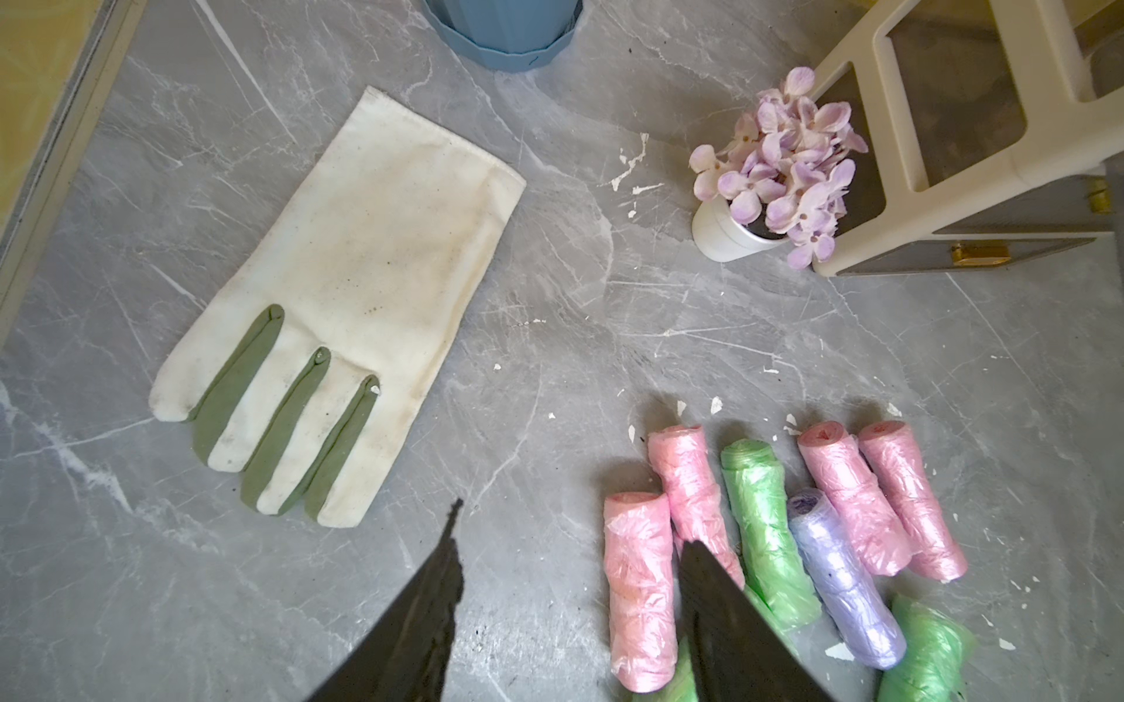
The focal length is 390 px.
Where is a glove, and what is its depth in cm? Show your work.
Location: (298, 376)
Endpoints: (245, 471), (441, 128)
Size in pixels = sqrt((441 - 245)**2 + (471 - 128)**2) = 395 px
Real size ~ 24.5 cm
Distance = focal length * real size / size in pixels = 390 * 24.5 / 395 = 24.2 cm
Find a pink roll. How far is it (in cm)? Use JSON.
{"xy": [887, 442], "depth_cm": 29.0}
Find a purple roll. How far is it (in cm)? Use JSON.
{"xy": [845, 583], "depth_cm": 26.6}
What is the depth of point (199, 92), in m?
0.267
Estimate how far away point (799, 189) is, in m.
0.228
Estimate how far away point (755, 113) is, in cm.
23.4
